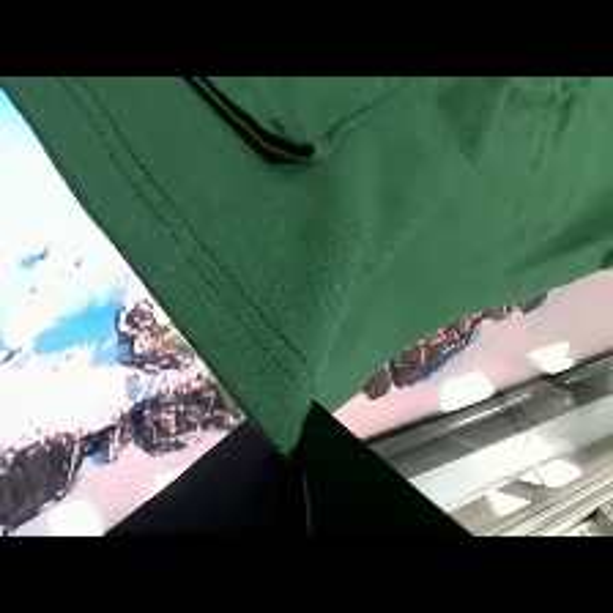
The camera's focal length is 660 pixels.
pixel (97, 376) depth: 28.2 cm.
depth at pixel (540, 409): 49.2 cm.
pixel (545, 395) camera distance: 49.6 cm.
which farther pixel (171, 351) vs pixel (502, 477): Pixel (502, 477).
